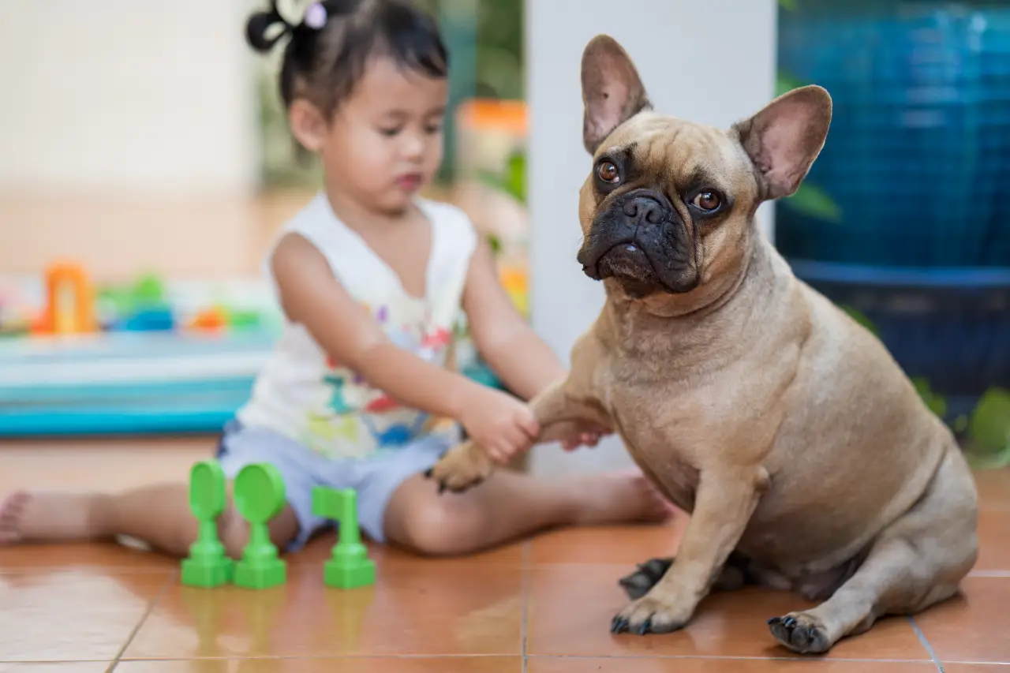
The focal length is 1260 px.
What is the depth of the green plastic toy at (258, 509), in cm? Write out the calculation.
Edges: (259, 463), (259, 589)
Physical size ~ 20.0 cm
Size in the image = 589 - 463 = 126 px
Depth = focal length * physical size / size in the image = 1260 * 20.0 / 126 = 200.0 cm
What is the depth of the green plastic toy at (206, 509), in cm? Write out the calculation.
Edges: (215, 460), (203, 587)
Physical size ~ 20.6 cm
Size in the image = sqrt((215 - 203)**2 + (587 - 460)**2) = 128 px
Depth = focal length * physical size / size in the image = 1260 * 20.6 / 128 = 202.8 cm
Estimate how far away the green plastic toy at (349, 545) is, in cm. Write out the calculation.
Edges: (335, 488), (352, 588)
Physical size ~ 16.2 cm
Size in the image = sqrt((352 - 335)**2 + (588 - 488)**2) = 101 px
Depth = focal length * physical size / size in the image = 1260 * 16.2 / 101 = 202.1 cm
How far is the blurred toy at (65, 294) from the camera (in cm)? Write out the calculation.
Edges: (65, 262), (65, 334)
Physical size ~ 23.4 cm
Size in the image = 334 - 262 = 72 px
Depth = focal length * physical size / size in the image = 1260 * 23.4 / 72 = 409.5 cm
